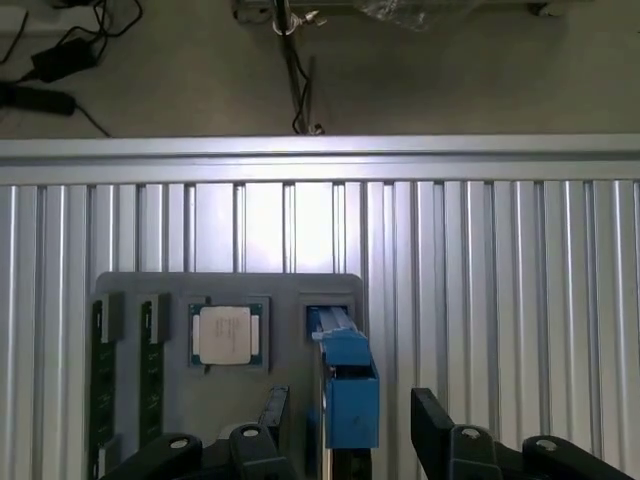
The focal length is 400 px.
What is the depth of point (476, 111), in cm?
115.4
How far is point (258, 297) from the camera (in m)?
0.295
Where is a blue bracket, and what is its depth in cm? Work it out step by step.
Location: (352, 384)
Edges: (325, 380), (377, 372)
Size in the image = √((377 - 325)² + (380 - 372)²) = 53 px
Actual size ≈ 2.1 cm
Depth = focal length × actual size / size in the image = 400 × 2.1 / 53 = 15.8 cm
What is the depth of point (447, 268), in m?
0.308
